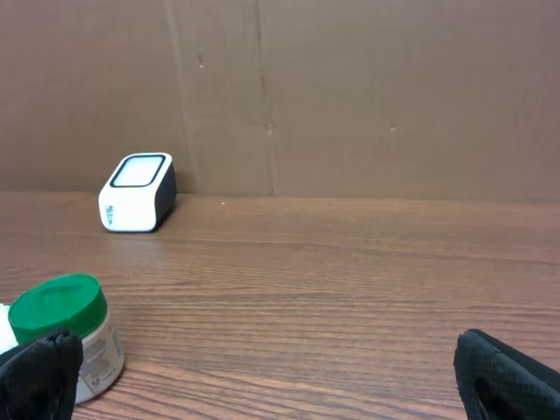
- can u tell if the green-lidded jar at pixel (x=64, y=303) is left or right of gripper
- Left.
- 11 in forward along the gripper axis — would that still leave it short of the green-lidded jar at pixel (x=64, y=303)? Reply YES or NO.
- NO.
